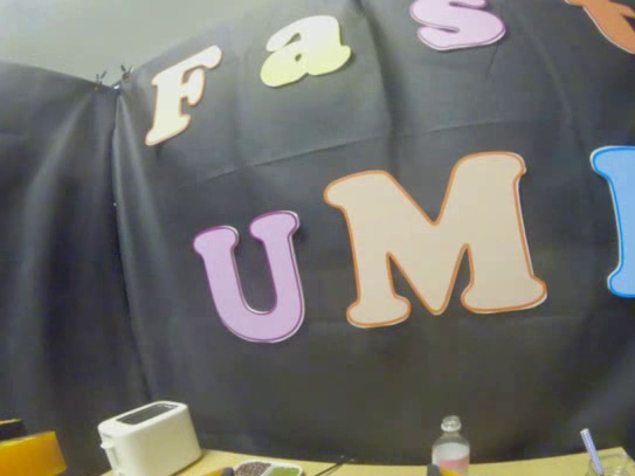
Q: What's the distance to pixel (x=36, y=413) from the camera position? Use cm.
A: 60.6 cm
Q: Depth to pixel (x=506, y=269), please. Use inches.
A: 23.3 in
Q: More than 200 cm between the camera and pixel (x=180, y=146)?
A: No
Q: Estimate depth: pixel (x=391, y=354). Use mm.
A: 664 mm
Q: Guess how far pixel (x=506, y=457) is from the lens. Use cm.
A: 55.7 cm
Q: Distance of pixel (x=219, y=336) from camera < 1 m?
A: Yes
